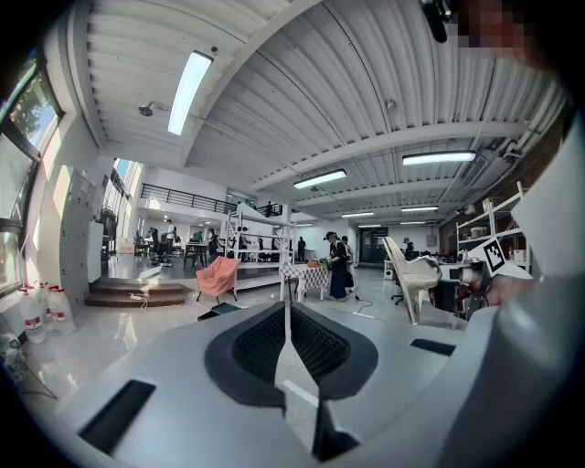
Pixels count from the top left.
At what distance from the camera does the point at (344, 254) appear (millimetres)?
Roughly 2763 millimetres.
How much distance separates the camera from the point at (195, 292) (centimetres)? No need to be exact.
Roughly 250 centimetres.
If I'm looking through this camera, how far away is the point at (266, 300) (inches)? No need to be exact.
Roughly 107 inches.
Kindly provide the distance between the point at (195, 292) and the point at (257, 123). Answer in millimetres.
Roughly 3383 millimetres.
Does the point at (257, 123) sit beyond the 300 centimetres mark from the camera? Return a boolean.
False
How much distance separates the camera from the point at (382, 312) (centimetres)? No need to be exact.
Roughly 210 centimetres.
